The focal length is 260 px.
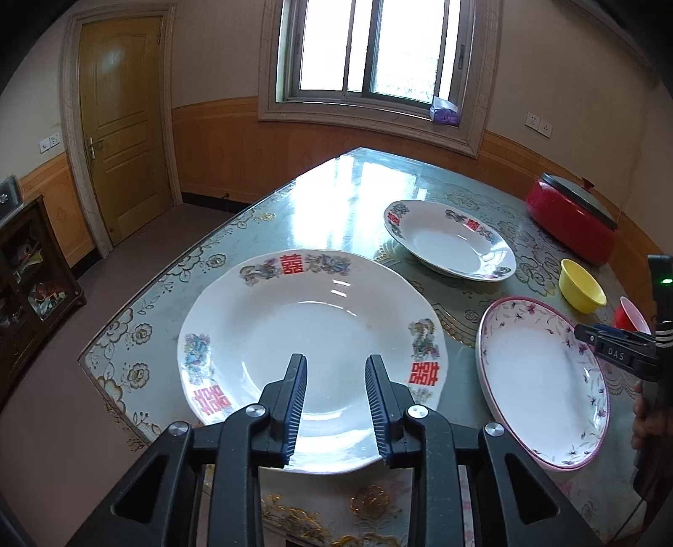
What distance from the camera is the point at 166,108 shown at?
1.474 metres

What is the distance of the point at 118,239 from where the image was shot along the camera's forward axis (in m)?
1.626

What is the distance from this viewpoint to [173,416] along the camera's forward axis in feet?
0.511

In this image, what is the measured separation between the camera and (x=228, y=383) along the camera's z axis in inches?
6.27

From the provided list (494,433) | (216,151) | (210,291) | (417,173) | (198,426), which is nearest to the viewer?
(494,433)

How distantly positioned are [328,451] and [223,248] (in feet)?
0.895

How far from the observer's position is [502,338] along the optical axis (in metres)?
0.231

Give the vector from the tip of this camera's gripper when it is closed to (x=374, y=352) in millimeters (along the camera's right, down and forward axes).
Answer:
(33, 13, 76)

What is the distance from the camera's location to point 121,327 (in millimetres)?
204

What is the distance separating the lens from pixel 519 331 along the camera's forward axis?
23.6cm

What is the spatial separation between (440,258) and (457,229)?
0.090 metres

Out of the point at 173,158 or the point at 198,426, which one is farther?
the point at 173,158

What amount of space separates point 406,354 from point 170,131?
2.613 m

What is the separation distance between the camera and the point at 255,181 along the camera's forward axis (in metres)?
1.739

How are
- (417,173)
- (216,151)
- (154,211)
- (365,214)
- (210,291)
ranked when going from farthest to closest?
(154,211)
(216,151)
(417,173)
(365,214)
(210,291)

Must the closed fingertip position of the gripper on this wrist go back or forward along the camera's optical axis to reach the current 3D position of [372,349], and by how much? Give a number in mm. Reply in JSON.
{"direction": "forward", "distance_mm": 79}

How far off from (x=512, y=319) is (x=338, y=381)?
0.208 meters

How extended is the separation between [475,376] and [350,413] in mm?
127

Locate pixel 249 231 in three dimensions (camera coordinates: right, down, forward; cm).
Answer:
(-12.0, -9.0, 34.4)

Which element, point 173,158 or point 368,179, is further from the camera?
point 173,158

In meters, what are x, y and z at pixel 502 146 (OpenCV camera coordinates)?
(0.902, -0.793, 0.998)

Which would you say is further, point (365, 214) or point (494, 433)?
point (365, 214)

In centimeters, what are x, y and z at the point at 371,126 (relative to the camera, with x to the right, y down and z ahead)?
(20.5, -94.0, 121.5)

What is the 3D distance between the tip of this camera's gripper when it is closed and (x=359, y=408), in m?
0.061

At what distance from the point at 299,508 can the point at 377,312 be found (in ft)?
0.558

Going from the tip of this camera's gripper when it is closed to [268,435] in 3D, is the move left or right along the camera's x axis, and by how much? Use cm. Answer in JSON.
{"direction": "left", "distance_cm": 2.1}

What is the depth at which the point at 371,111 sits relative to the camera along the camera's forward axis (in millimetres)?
1190
